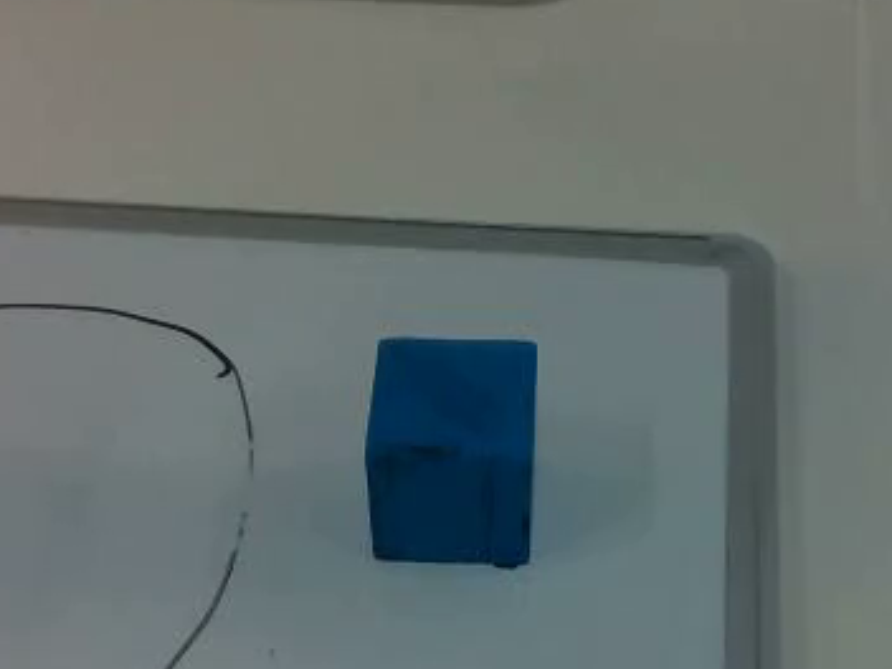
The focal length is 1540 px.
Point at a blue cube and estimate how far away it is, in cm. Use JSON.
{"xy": [454, 454], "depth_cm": 44.8}
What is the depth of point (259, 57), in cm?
67.5
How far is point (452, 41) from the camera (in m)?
0.682
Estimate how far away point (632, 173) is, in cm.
61.8
